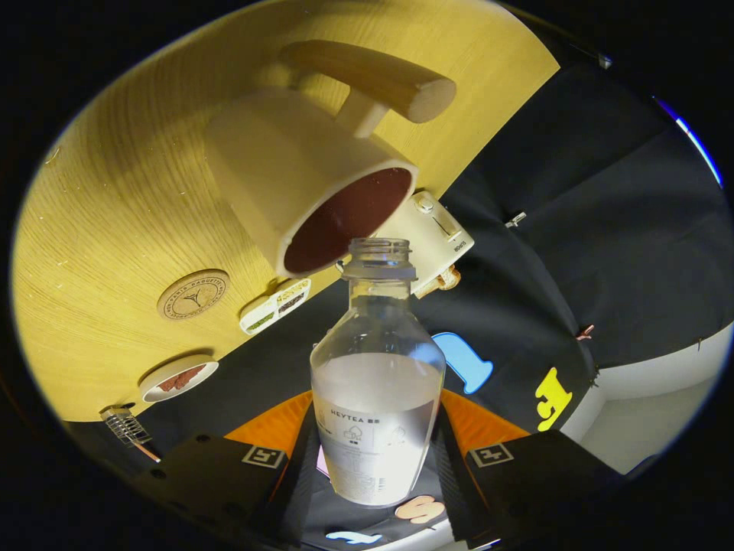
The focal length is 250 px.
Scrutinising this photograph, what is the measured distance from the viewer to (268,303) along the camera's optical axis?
376 mm

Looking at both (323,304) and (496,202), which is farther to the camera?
(496,202)

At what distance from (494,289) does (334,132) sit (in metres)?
1.011

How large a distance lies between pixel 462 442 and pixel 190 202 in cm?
22.9

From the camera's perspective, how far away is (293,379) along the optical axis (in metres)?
0.621

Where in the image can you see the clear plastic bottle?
[376,383]

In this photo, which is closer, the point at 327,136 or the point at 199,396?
the point at 327,136

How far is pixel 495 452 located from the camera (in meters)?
0.059

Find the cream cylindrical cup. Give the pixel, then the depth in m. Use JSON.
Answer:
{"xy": [289, 171], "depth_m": 0.063}

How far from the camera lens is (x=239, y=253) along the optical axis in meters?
0.247

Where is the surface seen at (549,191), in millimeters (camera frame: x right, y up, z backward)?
(749, 414, -784)

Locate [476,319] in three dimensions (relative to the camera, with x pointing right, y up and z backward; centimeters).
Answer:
(40.5, -18.5, -85.2)

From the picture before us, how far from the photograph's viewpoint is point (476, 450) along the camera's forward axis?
0.209ft

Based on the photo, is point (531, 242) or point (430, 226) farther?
point (531, 242)

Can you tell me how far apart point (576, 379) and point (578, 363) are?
11.2 cm

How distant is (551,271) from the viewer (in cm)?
100.2

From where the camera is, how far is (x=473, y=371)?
770 mm

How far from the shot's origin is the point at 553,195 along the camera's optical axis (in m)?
0.783

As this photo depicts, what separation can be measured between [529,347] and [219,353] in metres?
1.104
